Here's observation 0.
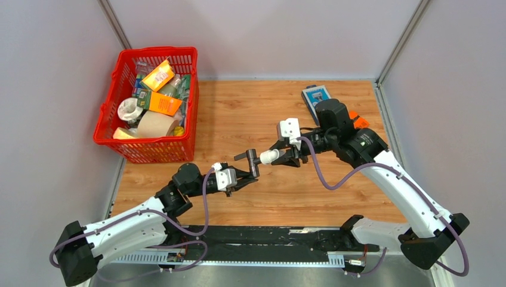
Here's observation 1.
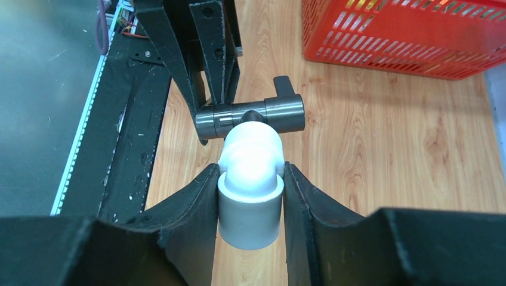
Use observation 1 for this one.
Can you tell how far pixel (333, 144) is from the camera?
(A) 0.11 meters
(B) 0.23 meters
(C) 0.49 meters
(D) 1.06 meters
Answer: C
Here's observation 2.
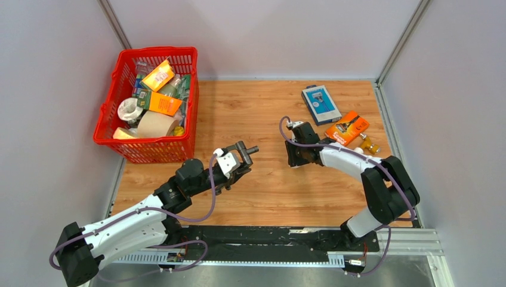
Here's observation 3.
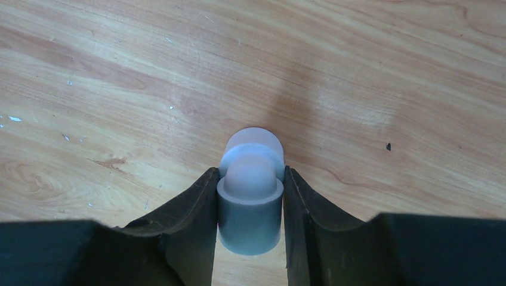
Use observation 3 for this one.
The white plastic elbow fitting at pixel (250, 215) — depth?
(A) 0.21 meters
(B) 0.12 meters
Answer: B
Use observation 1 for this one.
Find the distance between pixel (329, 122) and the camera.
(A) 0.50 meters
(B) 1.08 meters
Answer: A
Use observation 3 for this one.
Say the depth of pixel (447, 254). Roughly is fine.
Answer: 0.03 meters.
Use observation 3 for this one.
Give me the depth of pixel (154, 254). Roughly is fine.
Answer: 0.05 meters.
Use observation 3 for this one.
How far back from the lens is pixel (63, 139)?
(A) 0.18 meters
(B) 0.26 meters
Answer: A
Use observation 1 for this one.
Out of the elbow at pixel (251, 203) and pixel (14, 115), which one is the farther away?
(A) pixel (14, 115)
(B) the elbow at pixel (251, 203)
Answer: A
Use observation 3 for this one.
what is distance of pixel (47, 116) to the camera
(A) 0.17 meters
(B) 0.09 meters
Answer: A
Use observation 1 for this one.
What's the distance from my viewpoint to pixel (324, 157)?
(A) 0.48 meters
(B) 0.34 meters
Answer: A
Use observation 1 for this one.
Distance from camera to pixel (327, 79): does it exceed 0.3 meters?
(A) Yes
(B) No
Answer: A
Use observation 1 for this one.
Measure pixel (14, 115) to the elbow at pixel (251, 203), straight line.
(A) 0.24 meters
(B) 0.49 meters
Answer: B
